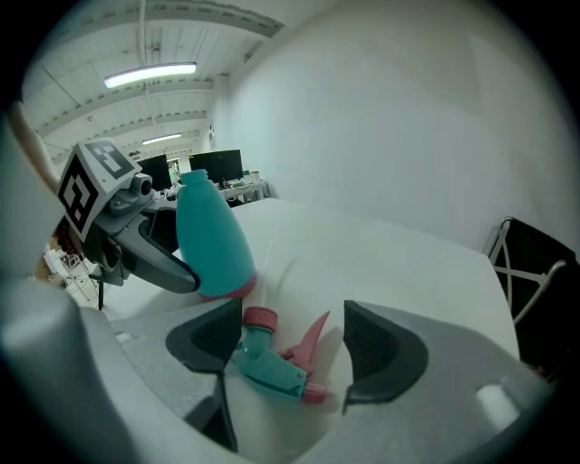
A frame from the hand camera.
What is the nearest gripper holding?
Nothing is clearly held, though a spray nozzle lies between its open jaws.
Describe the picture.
A wrist-view fisheye photo shows a teal bottle and its detached pink and teal spray head on a white table, with grippers nearby and desks with monitors in the background.
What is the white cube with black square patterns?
A fiducial marker cube
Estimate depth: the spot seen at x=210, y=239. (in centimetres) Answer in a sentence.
I'd say 12.0 centimetres.
